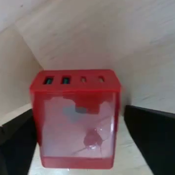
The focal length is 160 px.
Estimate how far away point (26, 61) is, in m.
0.098
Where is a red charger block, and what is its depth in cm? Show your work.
Position in the image: (75, 118)
Edges: (34, 119), (118, 119)
Size in pixels = 118 - 34 = 84 px
Real size ~ 4.3 cm
Depth = focal length * real size / size in pixels = 160 * 4.3 / 84 = 8.2 cm
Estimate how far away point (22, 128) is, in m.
0.075
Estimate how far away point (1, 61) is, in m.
0.099
